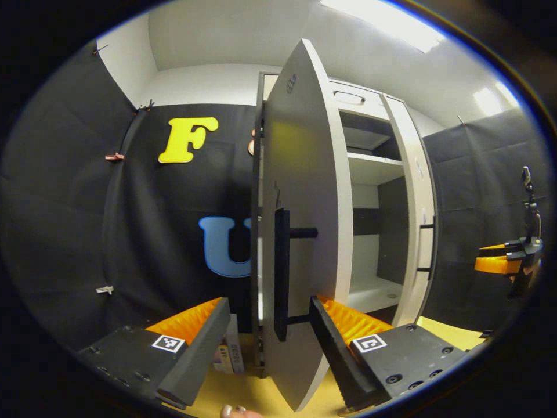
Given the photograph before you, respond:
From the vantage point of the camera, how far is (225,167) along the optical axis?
2.673 ft

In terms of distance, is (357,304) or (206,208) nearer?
(357,304)

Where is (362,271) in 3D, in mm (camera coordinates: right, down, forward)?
(359, 296, 686)

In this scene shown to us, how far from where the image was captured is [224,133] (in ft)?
2.754

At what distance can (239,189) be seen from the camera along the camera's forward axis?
2.691 feet

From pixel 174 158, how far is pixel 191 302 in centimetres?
75.6

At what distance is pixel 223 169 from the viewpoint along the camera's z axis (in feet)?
2.653

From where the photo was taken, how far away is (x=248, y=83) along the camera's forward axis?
3.582 feet

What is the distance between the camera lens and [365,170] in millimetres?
544

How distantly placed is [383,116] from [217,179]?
724mm

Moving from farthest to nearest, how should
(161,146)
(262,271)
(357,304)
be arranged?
(161,146)
(357,304)
(262,271)

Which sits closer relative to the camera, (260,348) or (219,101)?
(260,348)

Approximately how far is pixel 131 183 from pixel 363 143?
0.982 m

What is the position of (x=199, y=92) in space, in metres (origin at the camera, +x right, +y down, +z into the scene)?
(-0.540, -0.935, 0.969)

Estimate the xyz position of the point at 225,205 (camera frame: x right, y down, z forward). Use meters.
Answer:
(-0.231, -0.016, 0.795)

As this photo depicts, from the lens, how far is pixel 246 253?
807 millimetres

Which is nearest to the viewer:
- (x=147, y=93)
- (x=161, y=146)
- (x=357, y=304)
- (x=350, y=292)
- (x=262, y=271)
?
(x=262, y=271)

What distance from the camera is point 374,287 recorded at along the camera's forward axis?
557 mm

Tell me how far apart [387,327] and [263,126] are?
1.545ft

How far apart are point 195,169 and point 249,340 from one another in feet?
3.082

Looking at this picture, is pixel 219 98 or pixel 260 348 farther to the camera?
pixel 219 98

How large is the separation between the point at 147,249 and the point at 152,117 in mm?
736

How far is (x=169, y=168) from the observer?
709mm
